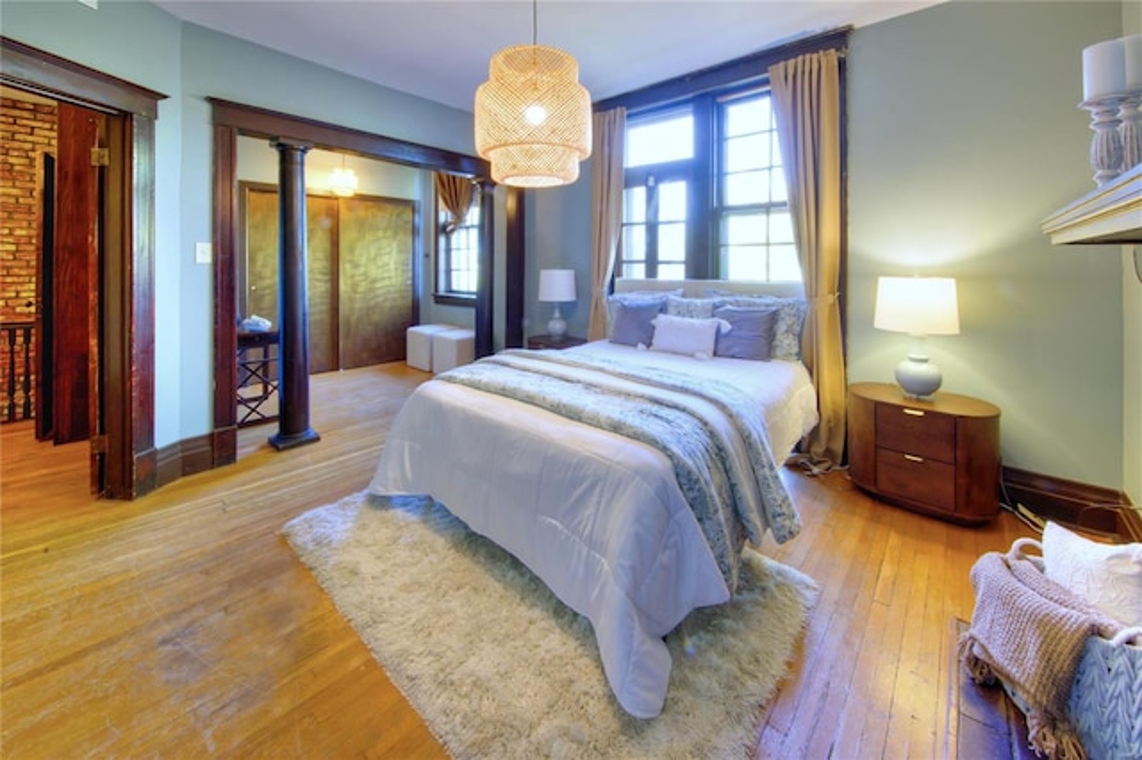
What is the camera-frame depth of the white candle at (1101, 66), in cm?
144.8
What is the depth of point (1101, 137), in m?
1.476
